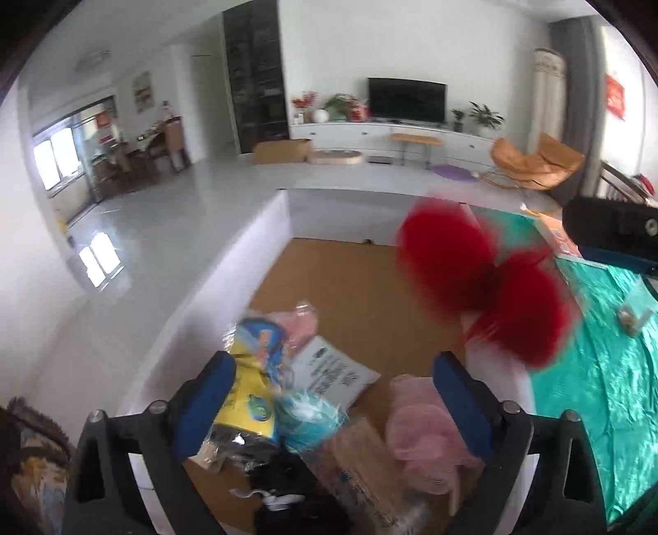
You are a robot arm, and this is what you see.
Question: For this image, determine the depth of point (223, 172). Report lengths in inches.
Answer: Close to 108.5 inches.

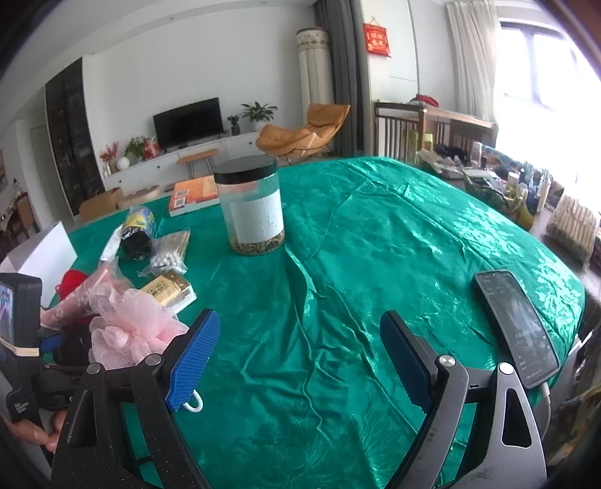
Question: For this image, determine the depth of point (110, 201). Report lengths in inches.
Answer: Close to 82.2 inches.

